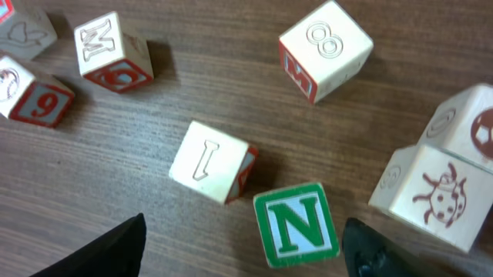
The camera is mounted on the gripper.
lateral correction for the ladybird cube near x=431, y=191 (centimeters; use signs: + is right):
+7.5
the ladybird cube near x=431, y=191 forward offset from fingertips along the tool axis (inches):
0.4
